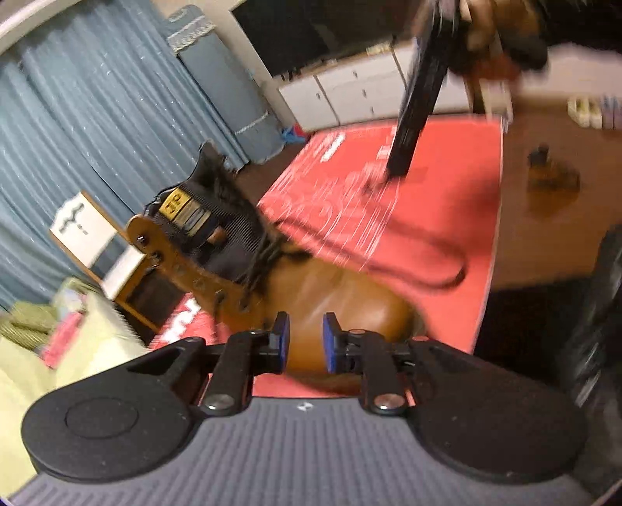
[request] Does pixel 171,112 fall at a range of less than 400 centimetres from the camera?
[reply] yes
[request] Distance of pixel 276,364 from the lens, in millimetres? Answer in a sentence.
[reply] Looking through the camera, pixel 276,364 is about 102 millimetres away.
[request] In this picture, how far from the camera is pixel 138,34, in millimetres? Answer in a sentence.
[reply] Relative to the camera, pixel 138,34 sits at a depth of 1770 millimetres.
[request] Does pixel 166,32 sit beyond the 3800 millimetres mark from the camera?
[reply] no
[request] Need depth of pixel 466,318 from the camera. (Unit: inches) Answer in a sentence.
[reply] The estimated depth of pixel 466,318 from the camera is 8.6 inches.
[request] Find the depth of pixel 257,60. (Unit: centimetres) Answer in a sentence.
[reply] Along the camera's viewing axis, pixel 257,60 is 215.4 centimetres out.
